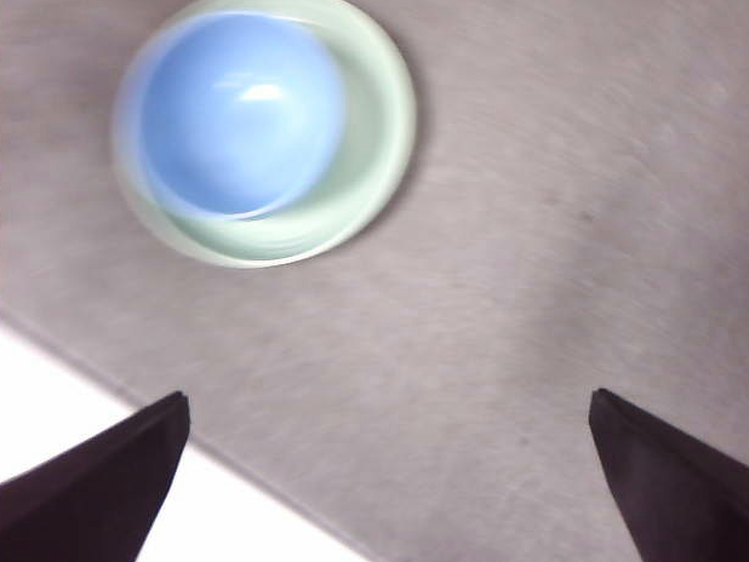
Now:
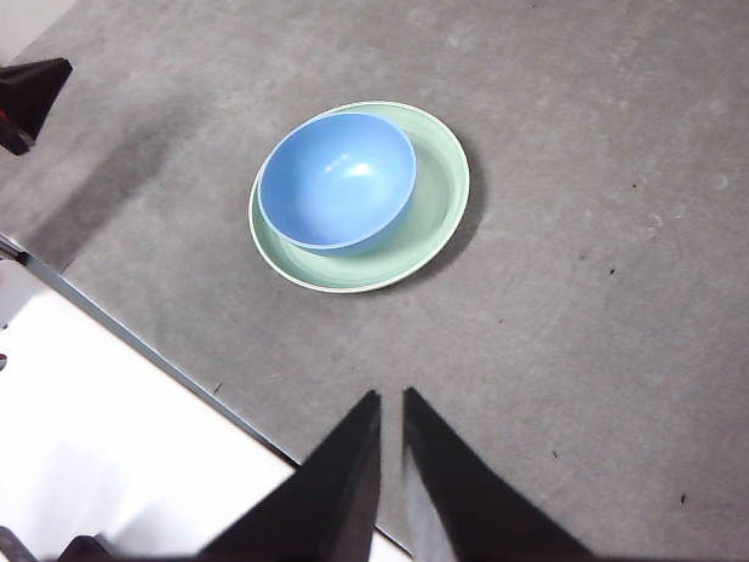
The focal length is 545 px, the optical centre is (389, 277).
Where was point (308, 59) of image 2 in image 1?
out of view
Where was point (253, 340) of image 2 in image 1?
[159, 325]
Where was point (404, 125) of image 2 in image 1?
[316, 19]
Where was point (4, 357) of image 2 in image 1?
out of view
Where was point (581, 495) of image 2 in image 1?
[552, 483]
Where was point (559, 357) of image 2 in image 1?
[526, 327]
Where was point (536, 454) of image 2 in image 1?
[502, 441]
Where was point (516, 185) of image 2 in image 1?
[470, 104]
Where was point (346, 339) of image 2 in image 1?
[273, 318]
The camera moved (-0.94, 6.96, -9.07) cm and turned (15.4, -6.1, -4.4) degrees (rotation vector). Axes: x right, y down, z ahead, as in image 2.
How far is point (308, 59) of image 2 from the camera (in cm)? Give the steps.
In image 1: out of view, so can't triangulate
Estimated depth ≈ 59.6 cm
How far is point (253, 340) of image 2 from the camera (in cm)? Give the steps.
In image 1: (159, 325)
Lens distortion: small
Corrected for the turn = (159, 325) rotated by (-15.4, 6.1, 4.4) degrees = (205, 458)
Parallax in y = 458 - 340 = 118 px
Pixels from centre = 458 - 277 = 181 px
Depth = (focal length * move down - pixels from centre * move ahead) / parallax = (545 * 6.96 - 181 * (-9.07)) / 118 = (3793.2 - (-1641.67)) / 118 = 5434.87 / 118 = 46.1 cm
